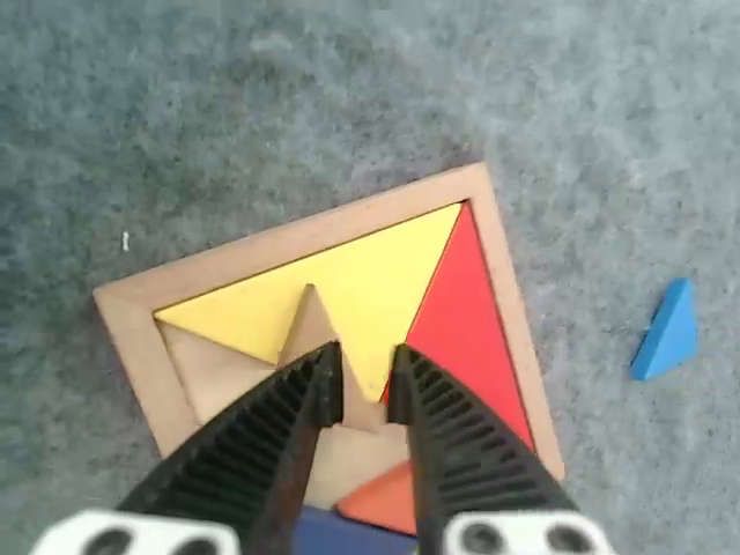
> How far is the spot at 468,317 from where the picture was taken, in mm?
approx. 177 millimetres
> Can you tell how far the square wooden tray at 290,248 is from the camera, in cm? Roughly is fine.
approx. 15 centimetres
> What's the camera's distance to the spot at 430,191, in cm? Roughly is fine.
approx. 17 centimetres
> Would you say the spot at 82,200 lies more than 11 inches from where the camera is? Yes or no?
no
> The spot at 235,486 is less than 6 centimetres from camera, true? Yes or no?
no
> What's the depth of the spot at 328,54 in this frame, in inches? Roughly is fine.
approx. 7 inches
